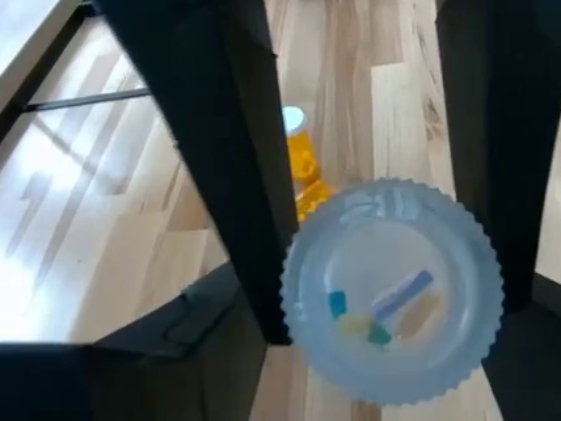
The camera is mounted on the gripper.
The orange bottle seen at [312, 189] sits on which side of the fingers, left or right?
Left.

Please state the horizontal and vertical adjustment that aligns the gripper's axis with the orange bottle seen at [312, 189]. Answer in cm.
Left: 3.0 cm, then down: 5.6 cm.

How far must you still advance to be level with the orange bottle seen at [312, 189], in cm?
20.8 cm.

